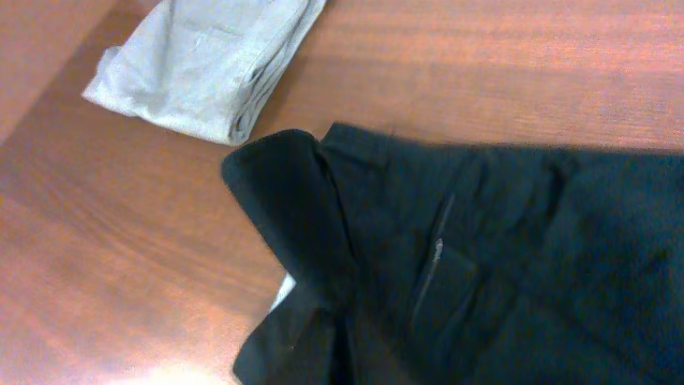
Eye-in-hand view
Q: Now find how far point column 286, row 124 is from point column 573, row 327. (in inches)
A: 11.9 in
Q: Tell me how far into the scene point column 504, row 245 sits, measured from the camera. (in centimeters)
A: Point column 504, row 245 sits about 25.0 cm away.
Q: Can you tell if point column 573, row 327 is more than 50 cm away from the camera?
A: No
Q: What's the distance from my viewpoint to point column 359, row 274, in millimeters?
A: 273 mm.
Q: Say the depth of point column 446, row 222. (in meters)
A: I'd estimate 0.268 m.
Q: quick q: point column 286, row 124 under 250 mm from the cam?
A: No
